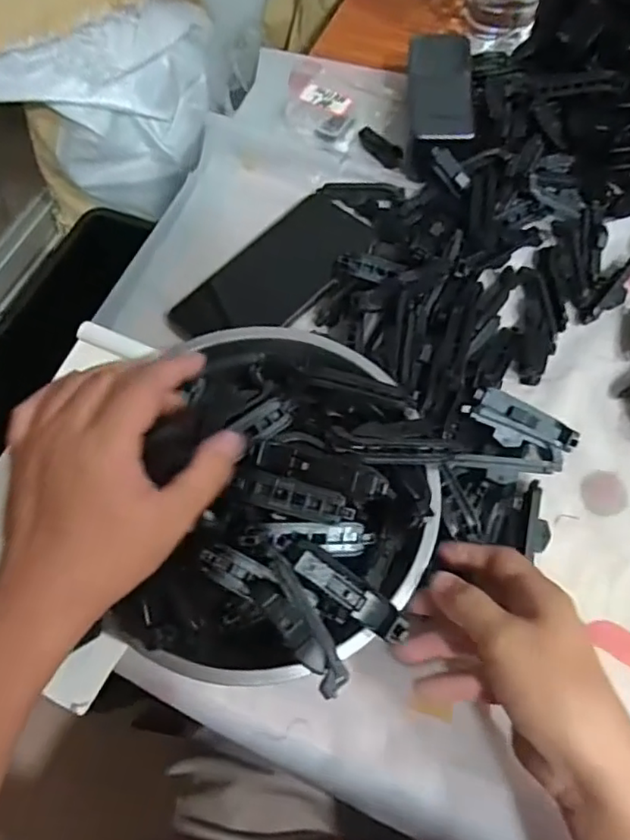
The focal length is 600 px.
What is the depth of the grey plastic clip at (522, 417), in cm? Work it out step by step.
Endpoints: (474, 395), (574, 448)
True span ~ 7.6 cm
Span in pixels = sqrt((574 - 474)**2 + (448 - 395)**2) = 113 px
Distance = focal length * true span / span in pixels = 600 * 7.6 / 113 = 40.4 cm
